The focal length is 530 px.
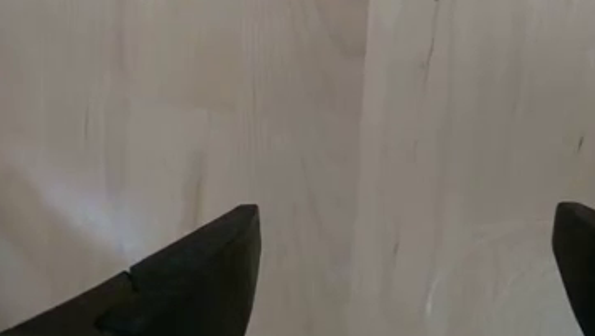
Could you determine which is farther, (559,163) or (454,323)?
(454,323)

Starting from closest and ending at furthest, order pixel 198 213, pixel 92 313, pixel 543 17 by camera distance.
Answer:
pixel 92 313, pixel 543 17, pixel 198 213

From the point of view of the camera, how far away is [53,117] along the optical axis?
23.3cm

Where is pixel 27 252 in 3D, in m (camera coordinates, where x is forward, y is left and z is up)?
(0.253, 0.120, -0.037)

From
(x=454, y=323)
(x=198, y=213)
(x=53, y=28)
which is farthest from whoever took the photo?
(x=53, y=28)

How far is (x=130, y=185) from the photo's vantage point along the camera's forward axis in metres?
0.22

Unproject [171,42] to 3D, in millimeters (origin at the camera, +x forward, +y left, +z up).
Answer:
(199, 46, 47)

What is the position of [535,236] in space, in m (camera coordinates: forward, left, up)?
(0.150, -0.069, -0.020)

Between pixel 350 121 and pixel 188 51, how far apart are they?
0.223 feet

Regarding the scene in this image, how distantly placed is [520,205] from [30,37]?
20.6 centimetres

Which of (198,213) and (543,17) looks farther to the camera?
(198,213)

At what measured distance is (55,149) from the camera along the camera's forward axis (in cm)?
23.6

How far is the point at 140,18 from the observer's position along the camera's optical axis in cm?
20.5

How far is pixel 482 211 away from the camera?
156mm

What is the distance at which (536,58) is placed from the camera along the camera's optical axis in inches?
5.59

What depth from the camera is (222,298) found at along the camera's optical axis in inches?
3.41

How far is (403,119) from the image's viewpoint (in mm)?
163

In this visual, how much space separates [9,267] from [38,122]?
0.236 feet

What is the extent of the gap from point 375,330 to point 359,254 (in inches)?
1.02

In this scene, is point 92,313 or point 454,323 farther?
point 454,323

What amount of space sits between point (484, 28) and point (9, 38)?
200 mm

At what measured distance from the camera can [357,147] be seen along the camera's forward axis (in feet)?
0.56

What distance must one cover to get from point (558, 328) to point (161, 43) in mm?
165
